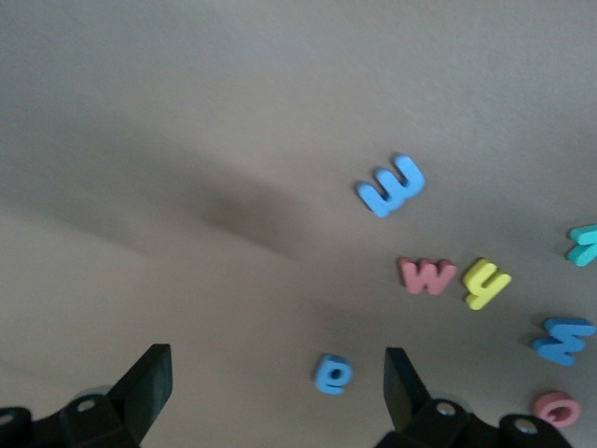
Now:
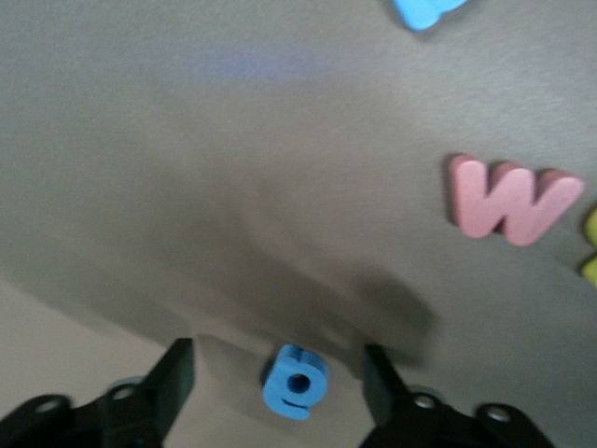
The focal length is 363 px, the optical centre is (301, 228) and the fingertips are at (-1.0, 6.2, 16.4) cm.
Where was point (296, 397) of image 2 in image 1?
[334, 381]
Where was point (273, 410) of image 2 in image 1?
[320, 390]
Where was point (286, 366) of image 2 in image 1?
[328, 365]
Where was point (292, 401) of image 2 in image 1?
[331, 384]
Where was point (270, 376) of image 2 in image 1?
[318, 371]
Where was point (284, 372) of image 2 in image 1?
[326, 368]
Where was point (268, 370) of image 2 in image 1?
[316, 368]
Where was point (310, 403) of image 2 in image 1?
[342, 384]
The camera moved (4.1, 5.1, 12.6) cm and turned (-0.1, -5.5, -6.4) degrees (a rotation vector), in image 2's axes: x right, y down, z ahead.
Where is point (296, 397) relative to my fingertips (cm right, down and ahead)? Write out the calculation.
In image 1: (334, 381)
Lens distortion: small
Corrected for the turn = (334, 381) rotated by (0.1, 5.5, 6.4) degrees = (352, 387)
Disparity in x = 352 - 296 = 56 px
Pixels from centre = 352 - 301 = 51 px
Depth = (focal length × move right - pixels from centre × move ahead) / disparity = (363 × 4.1 - 51 × 12.6) / 56 = (1488.3 - 642.6) / 56 = 845.7 / 56 = 15.1 cm
Right of the camera = (x - centre x) × depth / focal length = (296 - 301) × 15.1 / 363 = -0.2 cm
Down from the camera = (y - centre y) × depth / focal length = (397 - 228) × 15.1 / 363 = 7.0 cm
Offset = (right, down, depth) - fingertips = (-0.2, 7.0, 15.1) - (-1.0, 6.2, 16.4) = (0.8, 0.8, -1.3) cm
Would closing now pinch that exact spot? yes
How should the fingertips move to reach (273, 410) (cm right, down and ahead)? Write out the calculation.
In image 1: (320, 390)
Lens distortion: small
Corrected for the turn = (320, 390) rotated by (0.1, 5.5, 6.4) degrees = (337, 393)
Disparity in x = 337 - 273 = 64 px
Pixels from centre = 337 - 301 = 36 px
Depth = (focal length × move right - pixels from centre × move ahead) / disparity = (363 × 4.1 - 36 × 12.6) / 64 = (1488.3 - 453.6) / 64 = 1034.7 / 64 = 16.2 cm
Right of the camera = (x - centre x) × depth / focal length = (273 - 301) × 16.2 / 363 = -1.2 cm
Down from the camera = (y - centre y) × depth / focal length = (410 - 228) × 16.2 / 363 = 8.1 cm
Offset = (right, down, depth) - fingertips = (-1.2, 8.1, 16.2) - (-1.0, 6.2, 16.4) = (-0.2, 1.9, -0.2) cm
Would closing now pinch that exact spot? no
